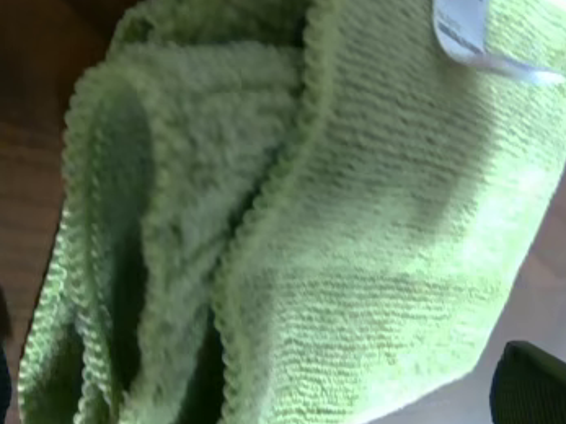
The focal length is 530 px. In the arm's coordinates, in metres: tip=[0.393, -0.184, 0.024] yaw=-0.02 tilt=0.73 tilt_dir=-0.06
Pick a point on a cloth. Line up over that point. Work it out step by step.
Cloth: pixel (312, 170)
Going straight down, the gripper lands at: (240, 366)
Offset right in the picture ≈ 0.010 m
Offset up in the picture ≈ 0.038 m
Picture right, in the arm's axes = (cos(yaw), sin(yaw)) = (cos(-0.02), sin(-0.02)) = (1.000, -0.020)
Picture up, in the arm's axes = (-sin(yaw), cos(yaw)) = (0.020, 1.000)
Move = offset right × picture right + offset up × picture up = 0.010 × (1.000, -0.020) + 0.038 × (0.020, 1.000) = (0.011, 0.038) m
New position = tip + move = (0.393, -0.184) + (0.011, 0.038) = (0.404, -0.146) m
Distance to move = √(0.011² + 0.038²) = 0.040 m
Already lined up (within 0.02 m)? 0.040 ≥ 0.02, so no
